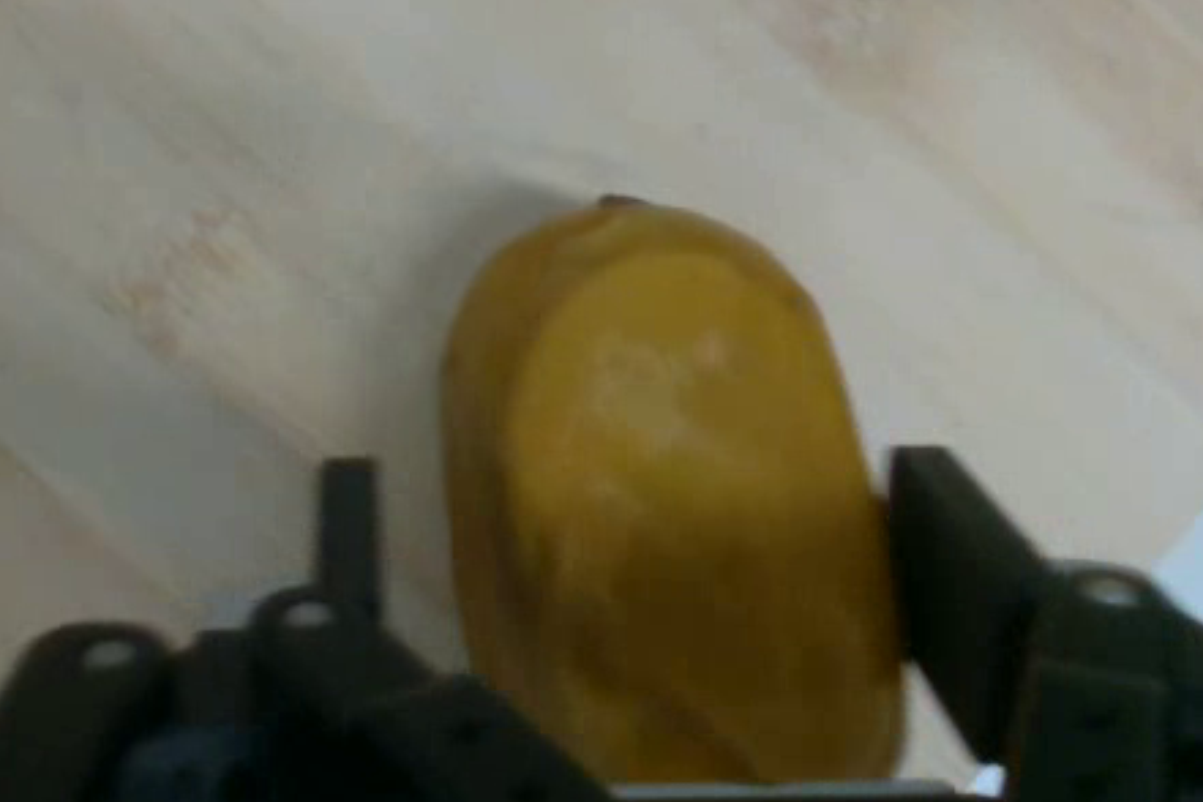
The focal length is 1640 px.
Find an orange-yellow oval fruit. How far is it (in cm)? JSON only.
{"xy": [664, 478], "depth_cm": 18.5}
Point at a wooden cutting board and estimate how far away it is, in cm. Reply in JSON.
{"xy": [39, 96], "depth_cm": 23.0}
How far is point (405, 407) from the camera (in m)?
0.229
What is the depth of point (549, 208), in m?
0.233
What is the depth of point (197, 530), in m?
0.226
